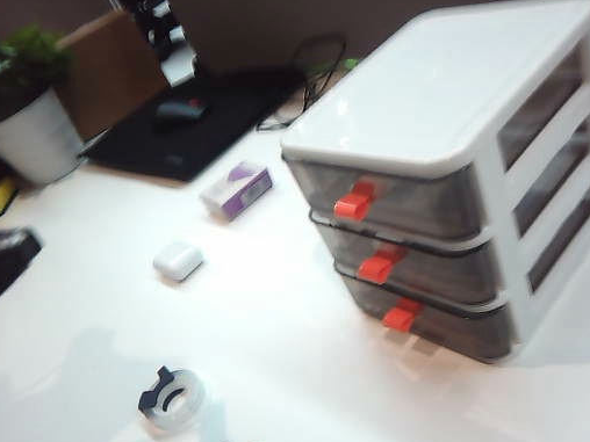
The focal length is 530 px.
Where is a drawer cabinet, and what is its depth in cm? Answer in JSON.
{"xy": [460, 171], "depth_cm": 25.1}
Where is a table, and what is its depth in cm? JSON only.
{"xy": [296, 368], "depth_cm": 40.2}
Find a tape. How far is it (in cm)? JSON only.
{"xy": [172, 399], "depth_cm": 42.6}
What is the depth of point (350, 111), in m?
0.325
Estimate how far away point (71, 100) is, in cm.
102.7
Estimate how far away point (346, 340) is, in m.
0.402
